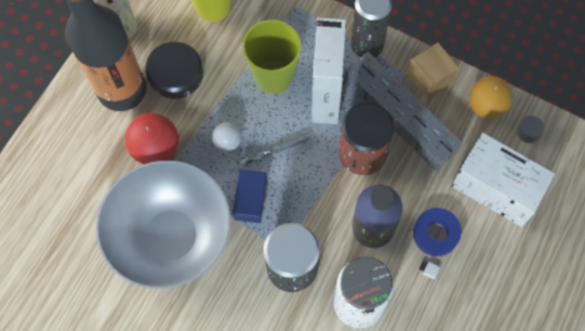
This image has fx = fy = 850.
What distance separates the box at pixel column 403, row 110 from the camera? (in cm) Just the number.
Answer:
128
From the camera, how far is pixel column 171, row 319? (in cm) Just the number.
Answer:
122
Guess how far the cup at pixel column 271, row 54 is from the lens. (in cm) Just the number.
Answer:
133
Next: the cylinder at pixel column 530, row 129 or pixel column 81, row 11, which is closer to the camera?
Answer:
pixel column 81, row 11
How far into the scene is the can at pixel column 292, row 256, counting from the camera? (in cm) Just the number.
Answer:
113
